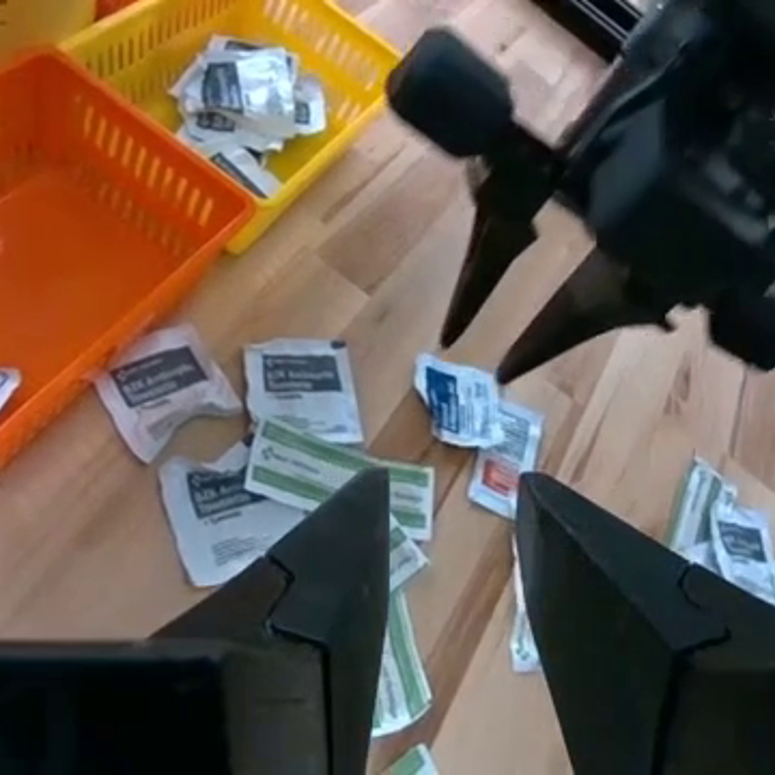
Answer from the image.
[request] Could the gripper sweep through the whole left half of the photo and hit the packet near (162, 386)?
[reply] yes
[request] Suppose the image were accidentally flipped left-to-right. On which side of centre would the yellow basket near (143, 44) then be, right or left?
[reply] right
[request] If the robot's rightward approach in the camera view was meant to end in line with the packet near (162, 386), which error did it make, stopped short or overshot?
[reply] overshot
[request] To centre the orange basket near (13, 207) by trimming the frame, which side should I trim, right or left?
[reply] right
